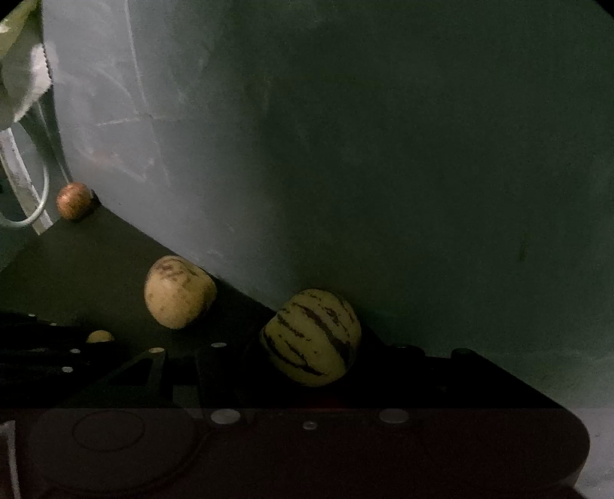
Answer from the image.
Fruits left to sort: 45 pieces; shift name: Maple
(1) At what distance from the camera does the yellow-green striped melon at [313, 338] appear?
Solution: 0.117m
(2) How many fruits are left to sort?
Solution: 45 pieces
(3) Depth order question: does the reddish apple at [74, 200] come after pixel [305, 21] going away from the camera? Answer yes or no.
Solution: Yes
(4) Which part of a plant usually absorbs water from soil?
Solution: The roots
(5) The reddish apple at [74, 200] from the yellow-green striped melon at [313, 338], distance?
Solution: 0.438m
(6) Can you estimate how far pixel [302, 355] is from pixel [204, 233]?
Solution: 0.140m
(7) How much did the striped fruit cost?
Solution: I can't tell the fruit's price from a photo.
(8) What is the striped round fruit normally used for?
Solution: It is normally used as food.
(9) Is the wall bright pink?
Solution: No, the wall is a dark grey.
